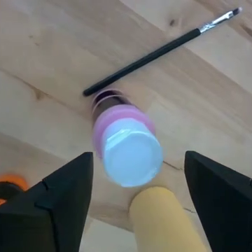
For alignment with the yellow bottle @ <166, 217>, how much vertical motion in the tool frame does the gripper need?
down by 8.1 centimeters

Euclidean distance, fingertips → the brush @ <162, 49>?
about 10.9 centimeters

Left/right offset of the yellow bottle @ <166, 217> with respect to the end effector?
right by 2.5 centimeters

